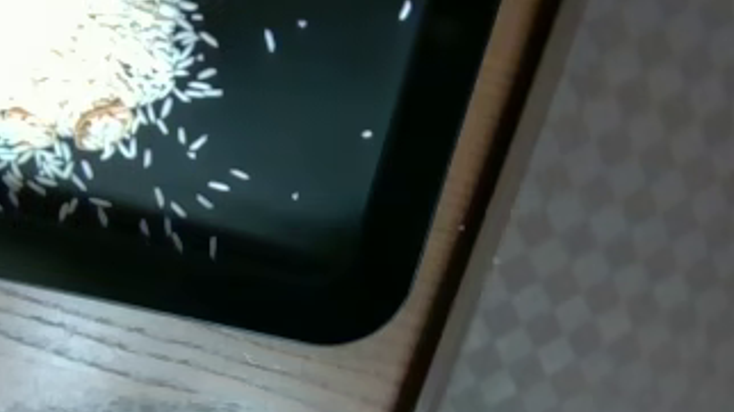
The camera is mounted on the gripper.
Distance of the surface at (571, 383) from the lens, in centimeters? Roughly 28.6 cm from the viewpoint.
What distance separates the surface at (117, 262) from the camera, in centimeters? Its depth is about 23.6 cm.
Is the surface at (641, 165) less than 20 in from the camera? yes
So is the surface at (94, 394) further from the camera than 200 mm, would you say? yes
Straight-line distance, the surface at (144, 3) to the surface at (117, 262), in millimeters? Somewhere around 82 mm.
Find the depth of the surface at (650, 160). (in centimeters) The surface at (650, 160) sits about 27.5 cm away.
